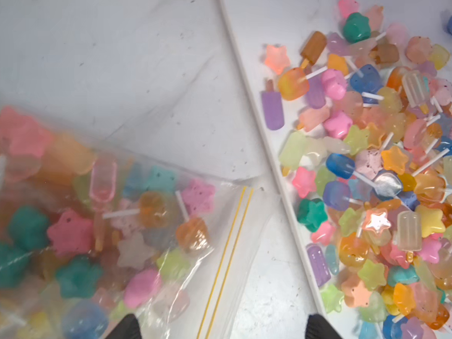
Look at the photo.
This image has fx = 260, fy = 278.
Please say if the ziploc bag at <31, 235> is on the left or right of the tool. left
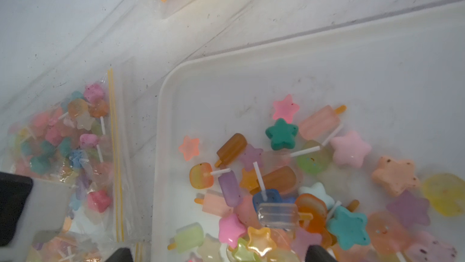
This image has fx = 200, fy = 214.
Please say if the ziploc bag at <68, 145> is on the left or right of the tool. left
